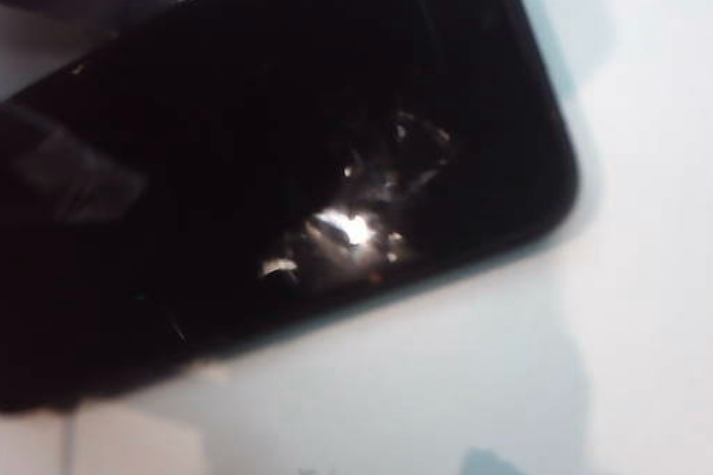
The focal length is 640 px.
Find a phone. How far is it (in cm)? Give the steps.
Position in the image: (338, 120)
Endpoints: (179, 4), (295, 321)
Apparent span = sqrt((295 - 179)^2 + (321 - 4)^2) = 338 px
Physical span ≈ 7.8 cm
Distance = focal length * physical span / apparent span = 640 * 7.8 / 338 = 14.8 cm
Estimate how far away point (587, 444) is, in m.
0.122
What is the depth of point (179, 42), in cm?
14.9
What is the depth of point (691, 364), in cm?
11.6
